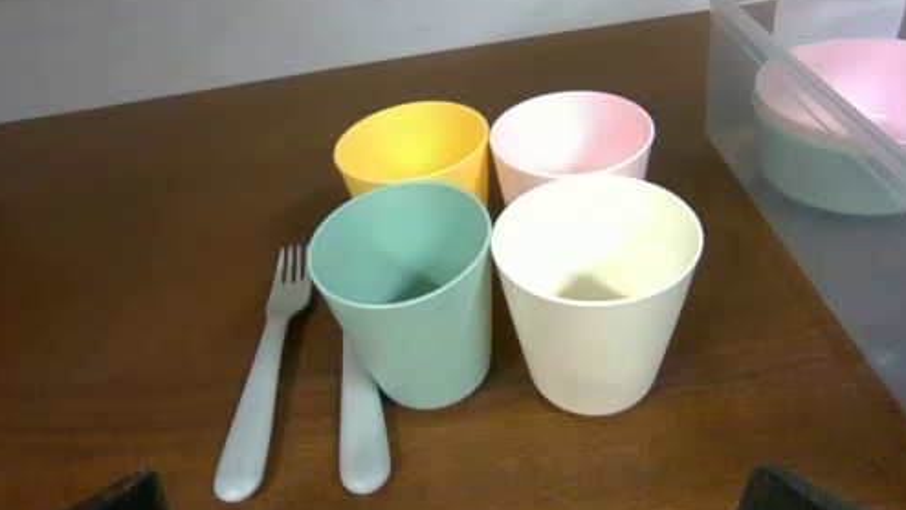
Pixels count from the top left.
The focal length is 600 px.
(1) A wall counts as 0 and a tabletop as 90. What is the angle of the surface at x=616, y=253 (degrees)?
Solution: around 7 degrees
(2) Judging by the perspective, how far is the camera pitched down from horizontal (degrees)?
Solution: around 40 degrees
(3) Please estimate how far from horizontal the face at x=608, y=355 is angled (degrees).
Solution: around 82 degrees
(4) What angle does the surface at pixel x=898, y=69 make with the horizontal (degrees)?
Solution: around 67 degrees
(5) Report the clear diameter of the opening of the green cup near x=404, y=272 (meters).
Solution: around 0.070 metres
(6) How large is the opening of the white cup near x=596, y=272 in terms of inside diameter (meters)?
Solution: around 0.070 metres
